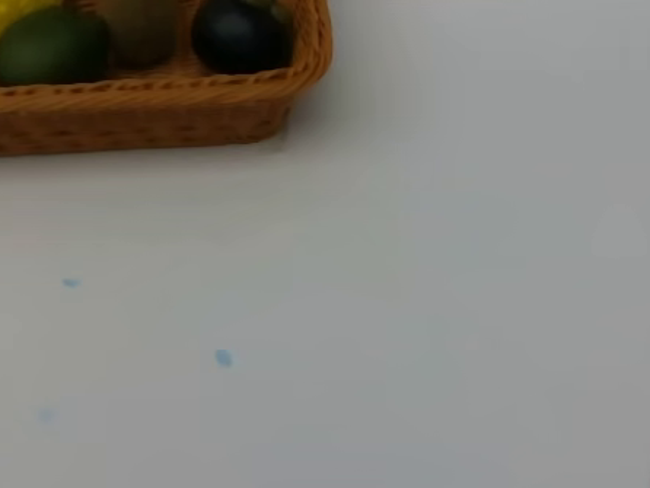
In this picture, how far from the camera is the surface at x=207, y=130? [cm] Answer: 55.1 centimeters.
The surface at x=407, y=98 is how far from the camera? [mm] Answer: 606 millimeters.
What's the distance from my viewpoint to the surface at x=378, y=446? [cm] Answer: 42.3 centimeters.
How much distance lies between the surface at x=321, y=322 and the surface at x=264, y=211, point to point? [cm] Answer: 9.1 centimeters.
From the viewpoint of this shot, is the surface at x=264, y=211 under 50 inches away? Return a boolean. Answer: True
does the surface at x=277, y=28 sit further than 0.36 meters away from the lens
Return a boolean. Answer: True
